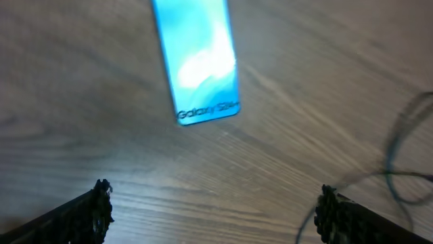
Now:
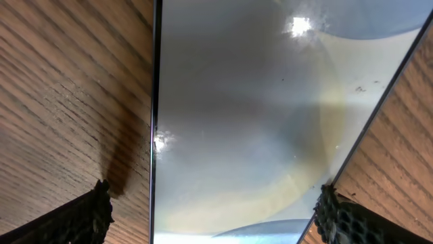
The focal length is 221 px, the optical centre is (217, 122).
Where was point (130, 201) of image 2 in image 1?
[159, 85]
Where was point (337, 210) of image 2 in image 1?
on the gripper
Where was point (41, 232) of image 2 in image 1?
on the gripper
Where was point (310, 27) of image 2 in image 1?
out of view
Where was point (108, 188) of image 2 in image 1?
on the gripper
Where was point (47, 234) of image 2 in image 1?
on the gripper
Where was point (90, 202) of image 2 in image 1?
on the gripper
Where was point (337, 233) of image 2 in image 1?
on the gripper
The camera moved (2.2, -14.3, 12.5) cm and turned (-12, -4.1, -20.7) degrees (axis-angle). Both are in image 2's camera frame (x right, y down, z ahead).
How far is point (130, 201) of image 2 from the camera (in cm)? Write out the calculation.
In image 1: (159, 85)
Lens distortion: small
Corrected for the turn = (159, 85) rotated by (12, 4.1, 20.7) degrees = (198, 20)
Shift in y = 20 - 201 = -181 px
Pixels from centre = 20 - 122 = -102 px
Depth = (focal length · move down - pixels from centre · move ahead) / shift = (221 · (-14.3) - (-102) · 12.5) / (-181) = (-3160.3 - (-1275)) / (-181) = -1885.3 / (-181) = 10.4 cm
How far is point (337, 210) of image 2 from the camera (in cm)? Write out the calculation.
In image 1: it moves with the camera, so can't triangulate
Depth by eye ≈ 8.3 cm
